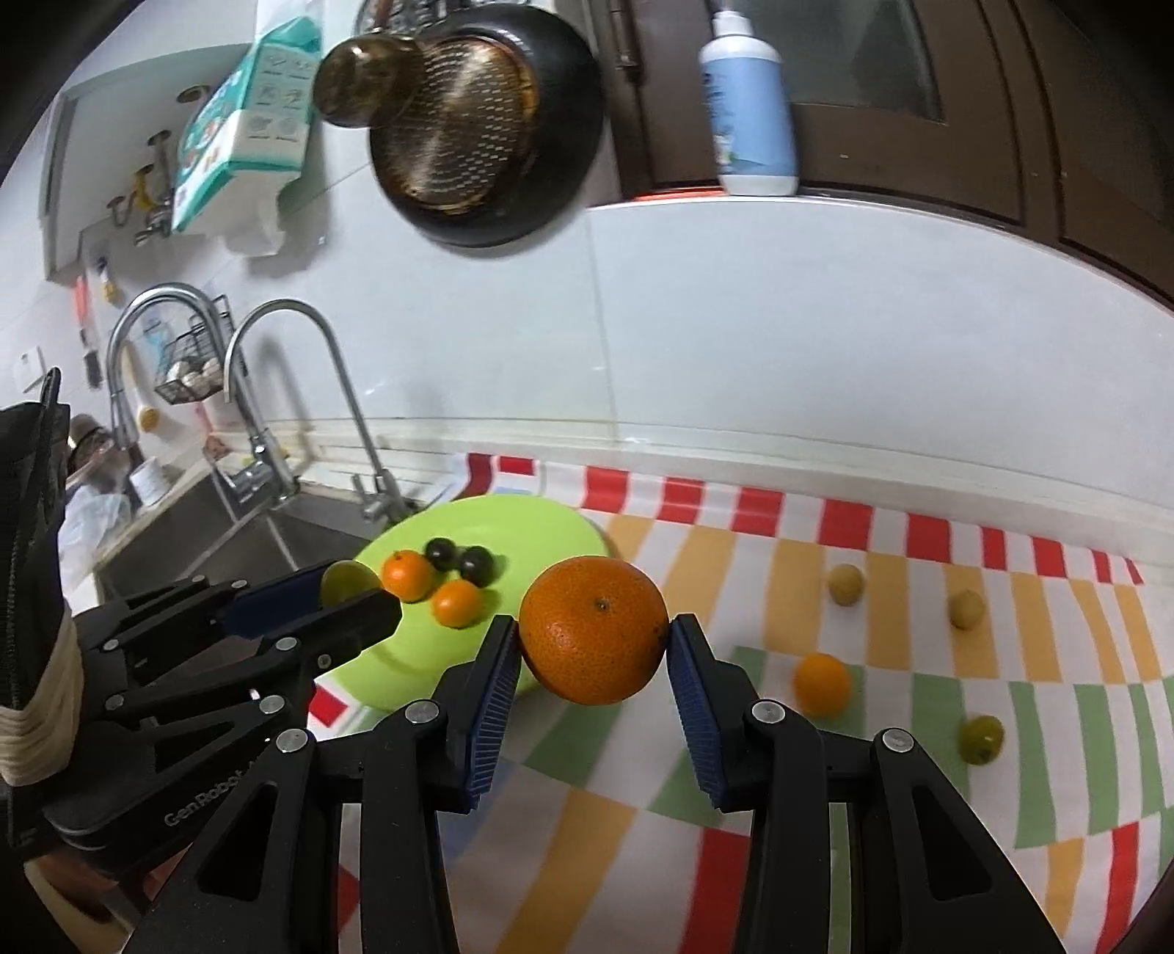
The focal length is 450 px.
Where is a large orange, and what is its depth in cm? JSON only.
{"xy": [593, 621], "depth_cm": 10.6}
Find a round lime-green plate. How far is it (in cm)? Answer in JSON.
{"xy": [527, 534], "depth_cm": 35.9}
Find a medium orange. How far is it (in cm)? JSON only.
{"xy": [821, 677], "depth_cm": 20.1}
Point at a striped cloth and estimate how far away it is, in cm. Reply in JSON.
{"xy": [580, 846], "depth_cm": 16.9}
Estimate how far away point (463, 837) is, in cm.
17.5
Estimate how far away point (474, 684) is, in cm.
8.6
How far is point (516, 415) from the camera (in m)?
0.431
